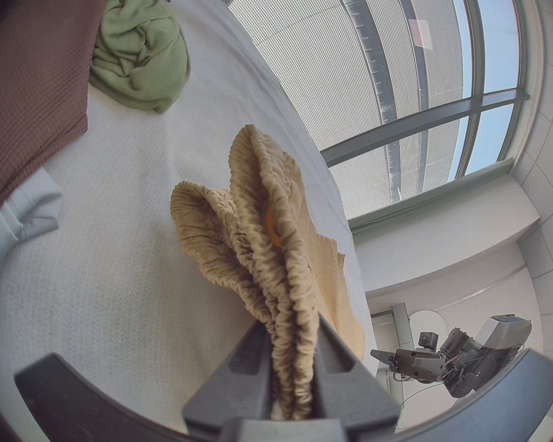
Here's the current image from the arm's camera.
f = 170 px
> depth check: the point at x=373, y=188 vs the point at x=394, y=107, which is farther
the point at x=373, y=188
> Need depth of the point at x=215, y=317 from the camera.
The point at x=215, y=317 sits about 107 mm away.
> depth from camera for the point at x=203, y=110
Its depth is about 162 mm.
